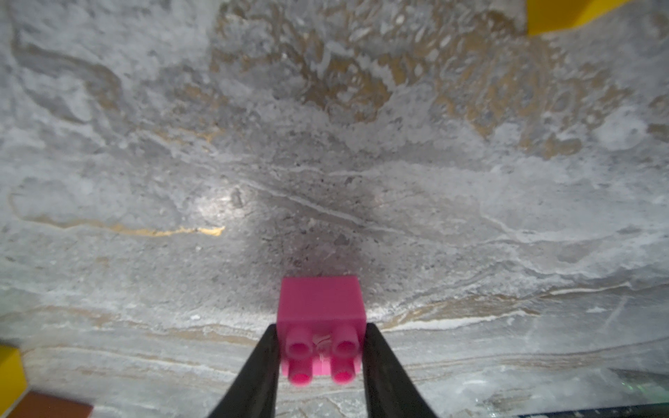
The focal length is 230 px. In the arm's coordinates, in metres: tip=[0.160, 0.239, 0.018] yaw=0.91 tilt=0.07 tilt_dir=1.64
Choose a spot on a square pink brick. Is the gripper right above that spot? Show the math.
Square pink brick: pixel (320, 308)
Spot straight below the gripper: (325, 338)
Gap right in the image ≈ -0.002 m
Gap up in the image ≈ 0.017 m
Image right, in the arm's axes = (cos(yaw), sin(yaw)) = (cos(0.91), sin(0.91)) = (0.614, 0.790)
Image up, in the arm's axes = (-sin(yaw), cos(yaw)) = (-0.790, 0.614)
Move = gap right * image right + gap up * image up = -0.002 * (0.614, 0.790) + 0.017 * (-0.790, 0.614) = (-0.015, 0.009) m
New position = tip + move = (0.160, 0.239) + (-0.015, 0.009) = (0.145, 0.248) m
Distance to move = sqrt((-0.015)^2 + 0.009^2) = 0.017 m
Lined up (within 0.02 m)? 0.017 < 0.02, so yes
